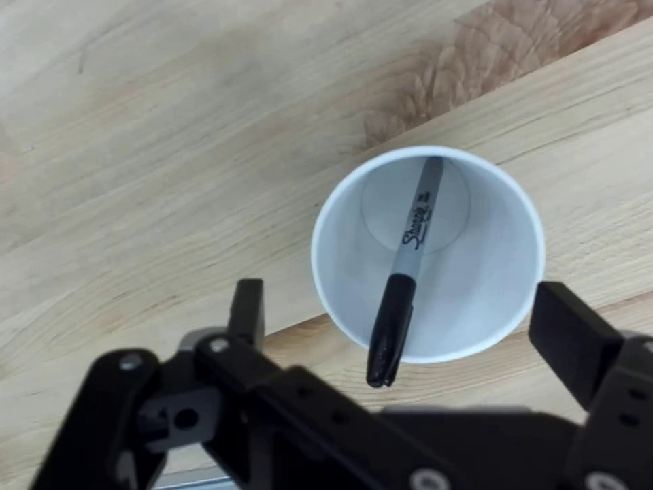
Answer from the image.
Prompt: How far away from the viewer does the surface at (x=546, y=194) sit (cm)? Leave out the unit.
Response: 28.7

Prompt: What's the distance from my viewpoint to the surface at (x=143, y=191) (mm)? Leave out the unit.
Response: 319

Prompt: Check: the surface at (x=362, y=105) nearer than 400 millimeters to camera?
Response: yes

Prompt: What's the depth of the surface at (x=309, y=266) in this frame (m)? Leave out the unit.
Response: 0.319

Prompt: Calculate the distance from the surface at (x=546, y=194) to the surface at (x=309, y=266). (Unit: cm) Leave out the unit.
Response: 14.5

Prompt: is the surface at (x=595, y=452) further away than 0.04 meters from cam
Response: yes

